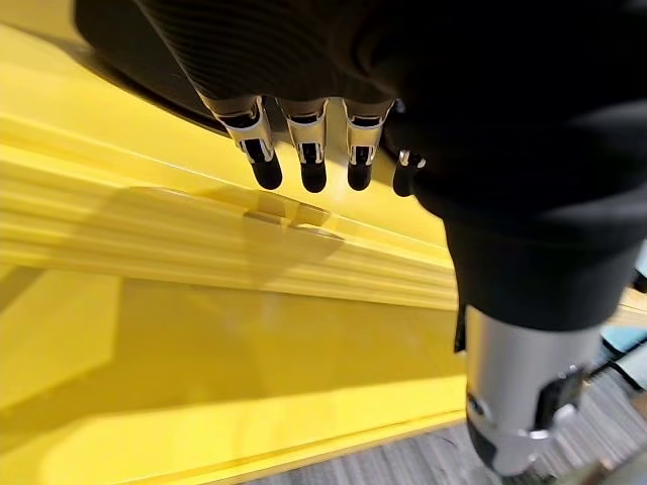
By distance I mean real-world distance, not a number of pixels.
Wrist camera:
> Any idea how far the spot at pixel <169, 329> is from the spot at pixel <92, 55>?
about 7.2 inches
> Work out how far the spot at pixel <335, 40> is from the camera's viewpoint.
about 2.4 inches
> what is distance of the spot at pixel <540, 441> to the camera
about 2.9 inches
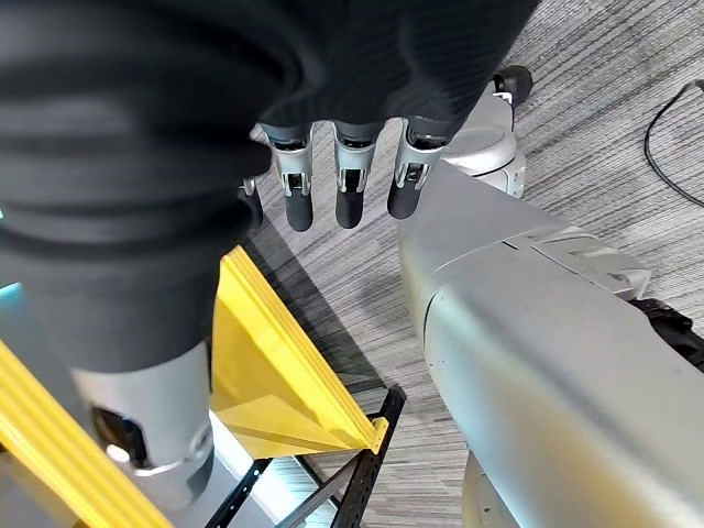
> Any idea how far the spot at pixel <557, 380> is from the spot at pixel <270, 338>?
about 23.4 inches
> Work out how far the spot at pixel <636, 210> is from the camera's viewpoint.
about 20.3 inches
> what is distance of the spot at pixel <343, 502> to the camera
about 25.3 inches
